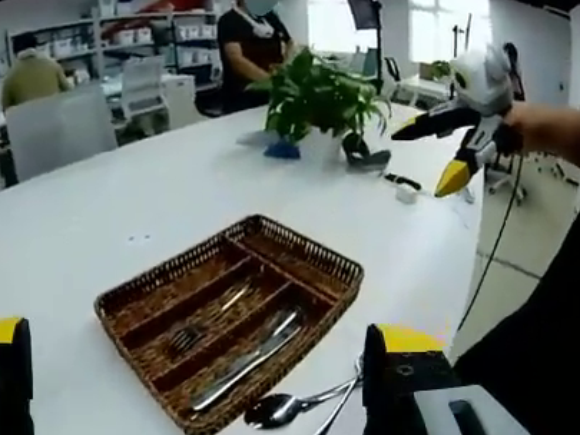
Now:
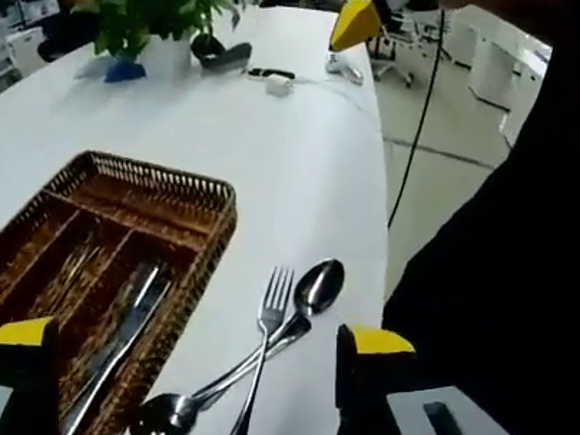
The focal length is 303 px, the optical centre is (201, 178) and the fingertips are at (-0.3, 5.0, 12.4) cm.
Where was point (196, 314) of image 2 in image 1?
[315, 349]
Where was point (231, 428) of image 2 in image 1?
[316, 429]
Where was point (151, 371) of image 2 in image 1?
[276, 377]
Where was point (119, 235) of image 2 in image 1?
[278, 282]
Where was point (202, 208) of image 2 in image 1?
[336, 279]
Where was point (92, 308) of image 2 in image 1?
[244, 327]
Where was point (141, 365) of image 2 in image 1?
[270, 372]
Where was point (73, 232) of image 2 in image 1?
[240, 271]
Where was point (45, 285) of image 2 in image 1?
[206, 302]
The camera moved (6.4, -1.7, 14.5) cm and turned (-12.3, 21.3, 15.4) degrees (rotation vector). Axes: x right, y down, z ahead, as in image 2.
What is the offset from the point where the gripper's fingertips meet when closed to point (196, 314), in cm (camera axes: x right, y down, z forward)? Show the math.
In image 1: (315, 349)
Lens distortion: too large to triangulate
Estimated depth ≈ 28.4 cm
Right of the camera ≈ -0.5 cm
Down from the camera ≈ 13.7 cm
Offset = (right, down, depth) − fingertips = (-0.5, 13.7, 28.4) − (-0.3, 5.0, 12.4) = (-0.2, 8.7, 16.0) cm
Between the fingers? no
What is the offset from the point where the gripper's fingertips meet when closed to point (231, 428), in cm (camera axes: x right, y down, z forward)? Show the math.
In image 1: (316, 429)
Lens distortion: large, but it mostly cancels out here
Without the rotation = (316, 429) rotated by (12.3, -21.3, -15.4) degrees = (234, 302)
Disparity in y = 302 − 428 = -126 px
Pixels from centre = 302 − 178 = 124 px
Depth = (focal length × move down − pixels from centre × move ahead) / disparity = (303 × (-1.7) − 124 × 14.5) / (-126) = (-515.1 − 1798) / (-126) = -2313.1 / (-126) = 18.4 cm
Right of the camera ≈ 2.4 cm
Down from the camera ≈ 20.5 cm
Offset = (right, down, depth) − fingertips = (2.4, 20.5, 18.4) − (-0.3, 5.0, 12.4) = (2.7, 15.5, 6.0) cm
Between the fingers? no
